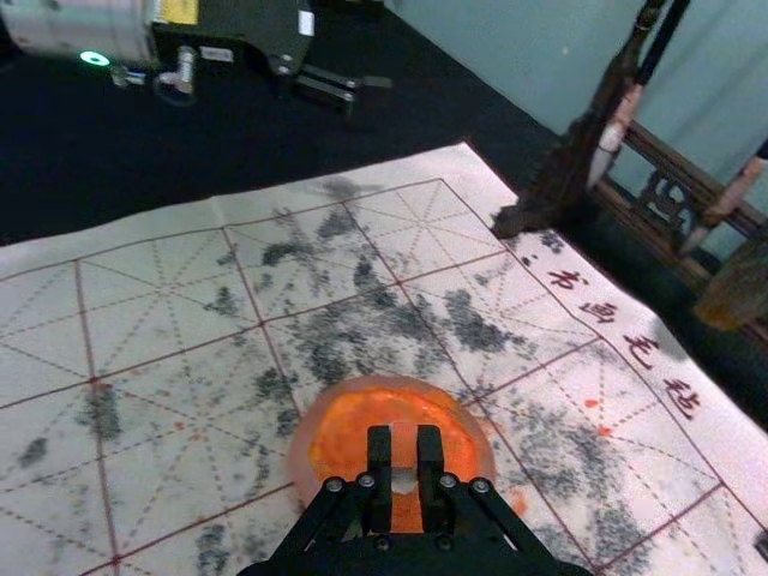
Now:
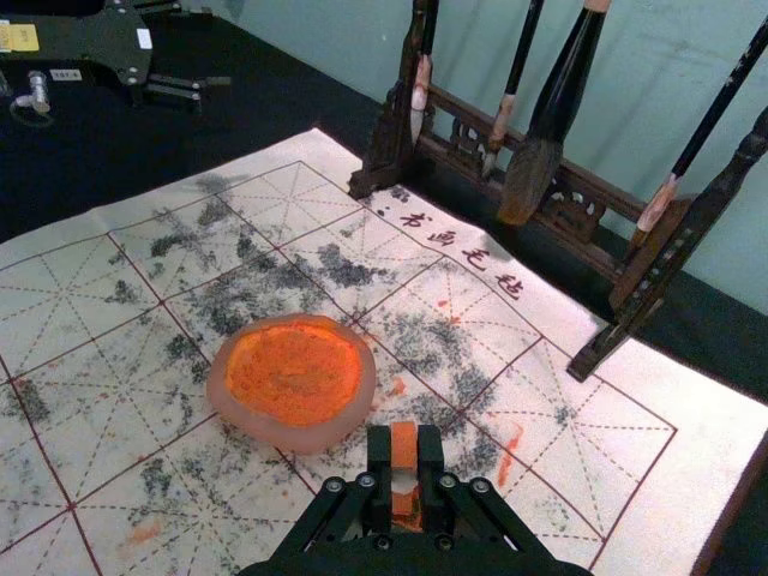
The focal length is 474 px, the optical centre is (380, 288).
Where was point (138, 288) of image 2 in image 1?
[240, 300]
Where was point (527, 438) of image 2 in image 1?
out of view
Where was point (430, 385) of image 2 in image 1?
[560, 516]
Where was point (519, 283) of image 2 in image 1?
[694, 396]
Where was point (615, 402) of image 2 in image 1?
out of view
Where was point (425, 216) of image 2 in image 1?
[579, 277]
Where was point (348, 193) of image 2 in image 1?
[491, 230]
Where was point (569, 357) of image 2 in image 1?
[760, 526]
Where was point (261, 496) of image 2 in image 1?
out of view
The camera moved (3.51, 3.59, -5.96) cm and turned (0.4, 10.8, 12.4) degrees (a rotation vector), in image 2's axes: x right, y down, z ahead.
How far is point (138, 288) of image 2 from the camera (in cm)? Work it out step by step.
Match in image 1: (240, 300)
Lens distortion: small
With the camera's turn undone = (240, 300) rotated by (-0.4, -10.8, -12.4) degrees = (143, 347)
Shift in y = 347 − 288 = 59 px
Pixels from centre = 347 − 288 = 59 px
Depth = (focal length × move down − pixels from centre × move ahead) ÷ shift = (474 × 3.59 − 59 × (-5.96)) ÷ 59 = (1701.66 − (-351.64)) ÷ 59 = 2053.3 ÷ 59 = 34.8 cm
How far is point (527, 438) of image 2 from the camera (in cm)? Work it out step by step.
Match in image 1: out of view, so can't triangulate
Depth by eye ≈ 28.4 cm
